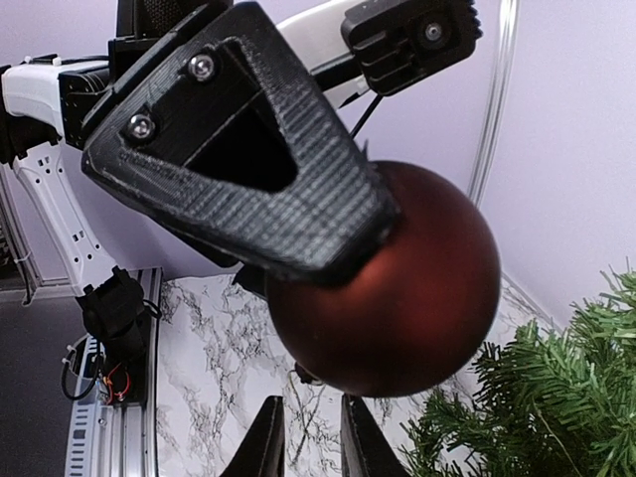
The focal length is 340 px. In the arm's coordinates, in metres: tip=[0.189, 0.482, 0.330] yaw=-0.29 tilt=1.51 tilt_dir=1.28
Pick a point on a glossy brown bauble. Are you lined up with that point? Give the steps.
Glossy brown bauble: at (392, 333)
Going straight down, the gripper lands at: (313, 409)
Gap right in the picture ≈ 0.009 m
Gap up in the picture ≈ -0.021 m, after correcting for the viewing angle (in raw pixels, the point is above the landing spot)
Picture right, in the arm's axes = (cos(yaw), sin(yaw)) = (cos(-0.29), sin(-0.29)) = (0.958, -0.286)
Picture up, in the arm's axes = (-sin(yaw), cos(yaw)) = (0.286, 0.958)
Move = gap right × picture right + gap up × picture up = 0.009 × (0.958, -0.286) + (-0.021) × (0.286, 0.958) = (0.003, -0.023) m
Goal = tip + move = (0.189, 0.482) + (0.003, -0.023) = (0.192, 0.459) m
Distance to move = √(0.003² + (-0.023)²) = 0.023 m
Lined up (within 0.02 m)? 0.023 ≥ 0.02, so no
